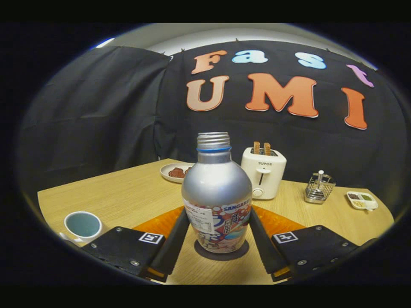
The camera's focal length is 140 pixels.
How much farther the point at x=176, y=67 is than the plate @ x=170, y=179 from the camera: 0.315 m.
The point at x=276, y=123 appears at a camera distance of 0.576 m.
The camera is separated from the toaster @ x=263, y=173 by 0.331 m.
The point at x=237, y=74 sits 0.615 m from the camera.
distance from the point at x=253, y=111 to the toaster @ x=263, y=173 is roughly 0.420 m
Depth-wise, of the point at x=253, y=111 and the point at x=157, y=151, the nearer is the point at x=253, y=111.
Going straight from the plate @ x=170, y=179 to the point at x=245, y=213 covers 0.408 m.
Of the point at x=245, y=213 and the point at x=245, y=108, the one with the larger depth is the point at x=245, y=108.
